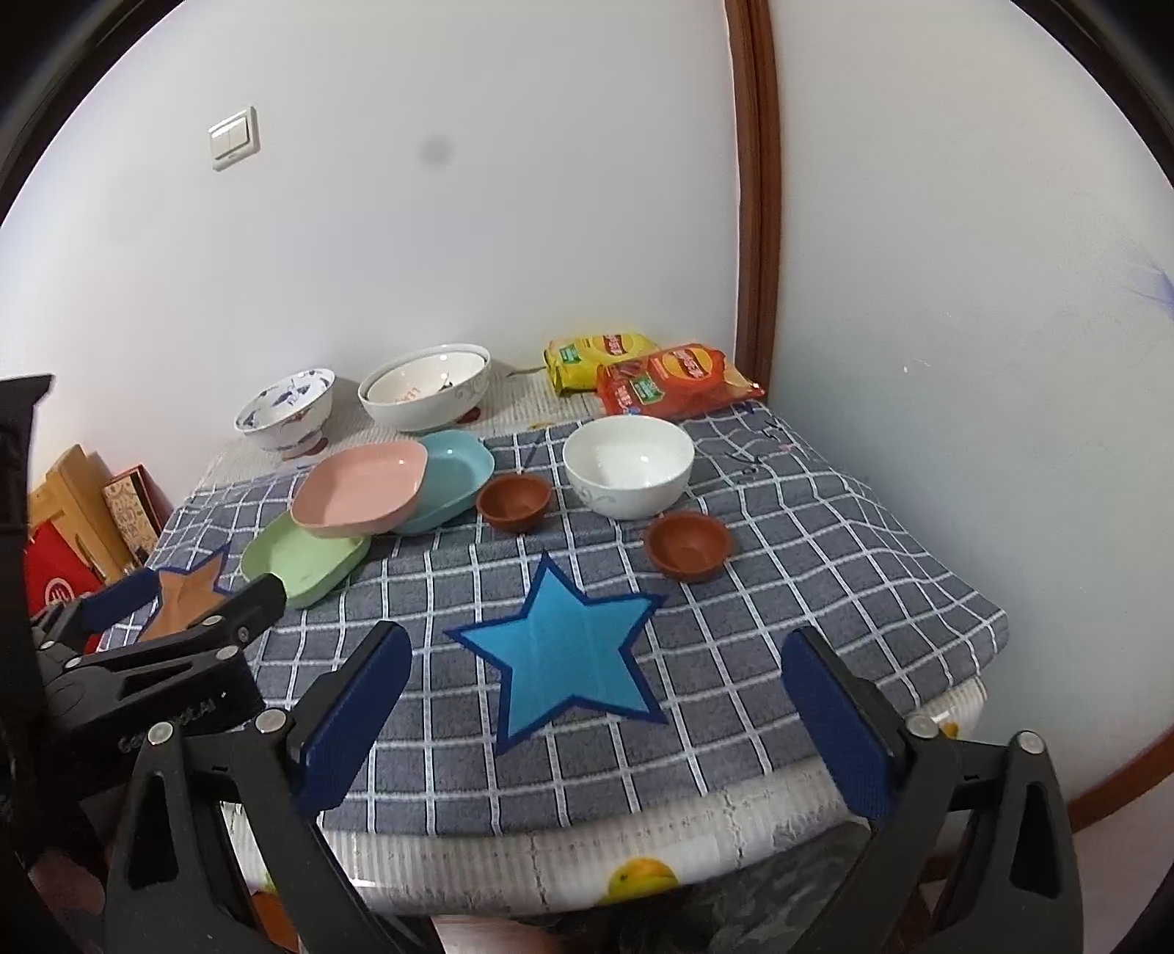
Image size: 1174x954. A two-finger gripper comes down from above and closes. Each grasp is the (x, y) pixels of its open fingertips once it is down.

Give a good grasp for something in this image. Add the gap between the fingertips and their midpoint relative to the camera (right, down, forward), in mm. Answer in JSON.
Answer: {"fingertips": [[635, 548], [734, 553]], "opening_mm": 86, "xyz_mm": [76, 44, 379]}

